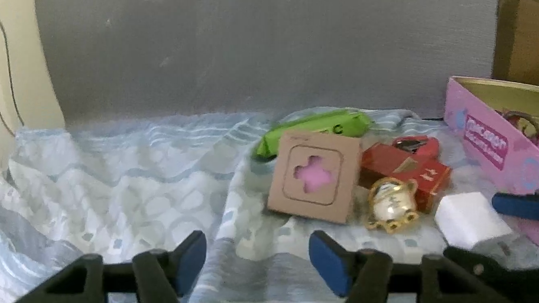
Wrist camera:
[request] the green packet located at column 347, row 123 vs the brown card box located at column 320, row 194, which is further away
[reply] Comparing how far the green packet located at column 347, row 123 and the brown card box located at column 320, row 194 are from the camera, the farther is the green packet.
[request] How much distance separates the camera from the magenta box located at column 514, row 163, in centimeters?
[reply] In camera coordinates, the magenta box located at column 514, row 163 has a depth of 22.0 cm.
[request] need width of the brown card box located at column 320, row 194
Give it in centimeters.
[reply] For the brown card box located at column 320, row 194, the width is 6.7 cm.
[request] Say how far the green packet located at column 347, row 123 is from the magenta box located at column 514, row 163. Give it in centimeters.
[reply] The 3D distance between the green packet located at column 347, row 123 and the magenta box located at column 514, row 163 comes to 18.2 cm.
